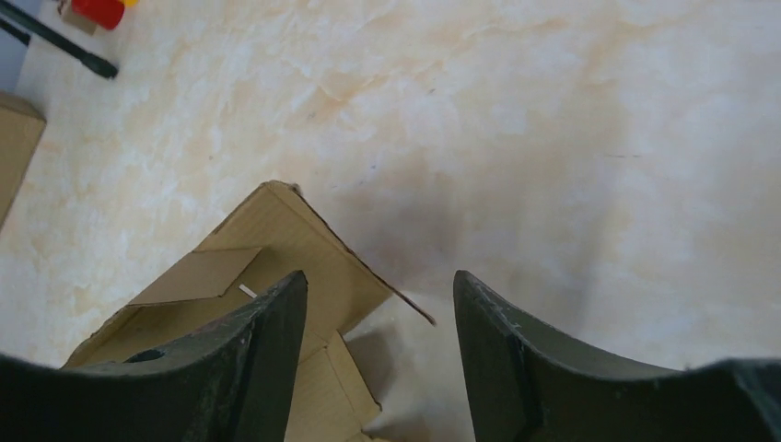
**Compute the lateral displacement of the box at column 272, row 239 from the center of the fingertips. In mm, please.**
Roughly 49 mm to the left for the box at column 272, row 239.

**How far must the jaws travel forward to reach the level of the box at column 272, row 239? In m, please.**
0.030 m ahead.

